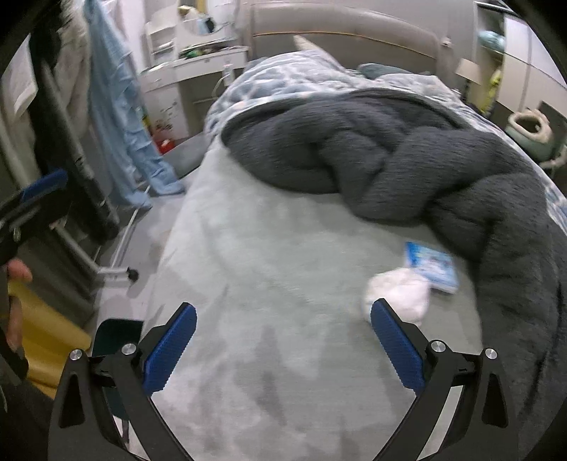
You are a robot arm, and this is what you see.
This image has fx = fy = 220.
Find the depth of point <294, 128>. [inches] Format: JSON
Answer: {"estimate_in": 9.6}
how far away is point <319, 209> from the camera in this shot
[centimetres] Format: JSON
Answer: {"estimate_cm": 29.6}
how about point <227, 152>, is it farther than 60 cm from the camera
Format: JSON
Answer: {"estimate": false}
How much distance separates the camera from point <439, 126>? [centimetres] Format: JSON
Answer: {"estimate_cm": 27.5}
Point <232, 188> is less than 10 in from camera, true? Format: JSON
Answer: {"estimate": false}
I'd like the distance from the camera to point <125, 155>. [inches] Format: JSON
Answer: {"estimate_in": 30.7}
